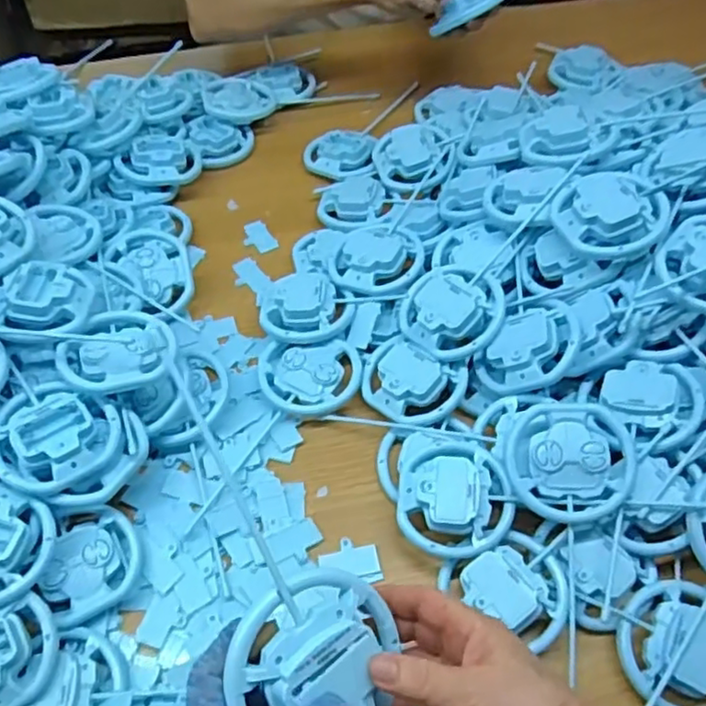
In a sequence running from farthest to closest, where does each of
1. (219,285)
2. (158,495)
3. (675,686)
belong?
(219,285) → (158,495) → (675,686)

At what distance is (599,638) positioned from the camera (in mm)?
551

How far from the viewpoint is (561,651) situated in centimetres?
52.7

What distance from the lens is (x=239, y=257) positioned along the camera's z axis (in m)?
0.82

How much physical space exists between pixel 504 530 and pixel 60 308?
17.82 inches

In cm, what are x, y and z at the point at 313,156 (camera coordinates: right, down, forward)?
(-5.3, -26.5, 91.1)

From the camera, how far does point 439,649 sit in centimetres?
37.6

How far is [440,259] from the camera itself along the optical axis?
732 mm

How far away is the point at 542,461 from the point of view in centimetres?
56.0

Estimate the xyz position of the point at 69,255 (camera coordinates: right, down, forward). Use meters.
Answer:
(-0.305, -0.104, 0.712)

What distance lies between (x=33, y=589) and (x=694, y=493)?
0.56m

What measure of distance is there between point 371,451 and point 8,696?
0.36m

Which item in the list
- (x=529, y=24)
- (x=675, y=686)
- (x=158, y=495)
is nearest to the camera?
(x=675, y=686)

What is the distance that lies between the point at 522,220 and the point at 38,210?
52.7 cm

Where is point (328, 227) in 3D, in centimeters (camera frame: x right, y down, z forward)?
(-3.0, -15.5, 82.8)

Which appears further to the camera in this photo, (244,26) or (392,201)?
(244,26)

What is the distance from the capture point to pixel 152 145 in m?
0.86

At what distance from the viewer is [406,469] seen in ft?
1.97

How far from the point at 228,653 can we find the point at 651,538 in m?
0.41

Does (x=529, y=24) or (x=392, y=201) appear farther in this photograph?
(x=529, y=24)

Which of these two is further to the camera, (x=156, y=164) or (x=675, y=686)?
(x=156, y=164)

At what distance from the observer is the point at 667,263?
627 millimetres

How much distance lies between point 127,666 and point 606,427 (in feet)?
1.47
